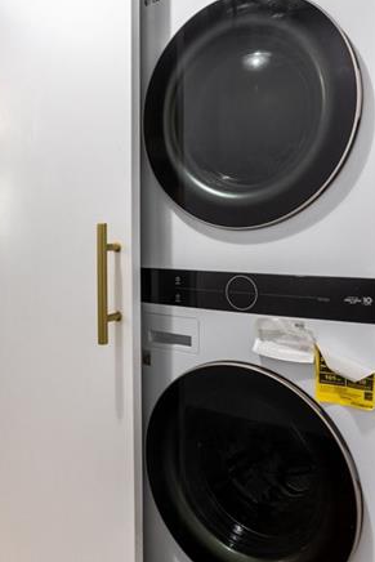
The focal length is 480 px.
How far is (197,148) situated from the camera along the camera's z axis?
48.9 inches

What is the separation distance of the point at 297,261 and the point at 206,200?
0.92ft

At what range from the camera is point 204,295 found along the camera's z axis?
1266mm

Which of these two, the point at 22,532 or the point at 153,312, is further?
the point at 22,532

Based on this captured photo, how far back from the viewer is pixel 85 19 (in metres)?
1.27

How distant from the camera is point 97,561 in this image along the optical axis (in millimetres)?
1438

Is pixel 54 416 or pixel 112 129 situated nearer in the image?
pixel 112 129

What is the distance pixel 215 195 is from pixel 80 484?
911 mm

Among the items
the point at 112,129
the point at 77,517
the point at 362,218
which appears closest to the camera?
the point at 362,218

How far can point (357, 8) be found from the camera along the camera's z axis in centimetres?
98

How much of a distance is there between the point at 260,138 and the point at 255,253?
28cm

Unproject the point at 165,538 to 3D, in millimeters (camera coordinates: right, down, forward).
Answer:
(-60, 706, 1428)

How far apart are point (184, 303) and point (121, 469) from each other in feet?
1.56

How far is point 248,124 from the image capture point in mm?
1156

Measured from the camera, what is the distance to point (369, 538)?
1.10 metres

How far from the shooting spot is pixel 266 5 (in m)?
1.08

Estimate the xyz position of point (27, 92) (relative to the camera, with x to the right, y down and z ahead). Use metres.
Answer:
(-0.49, -0.58, 1.44)

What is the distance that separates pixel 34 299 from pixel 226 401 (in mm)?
665

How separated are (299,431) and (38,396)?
2.65 ft

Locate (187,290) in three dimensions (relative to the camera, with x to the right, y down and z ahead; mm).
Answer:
(0, 21, 1294)

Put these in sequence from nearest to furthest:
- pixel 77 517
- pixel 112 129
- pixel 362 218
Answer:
pixel 362 218 → pixel 112 129 → pixel 77 517

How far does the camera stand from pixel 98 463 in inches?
55.3
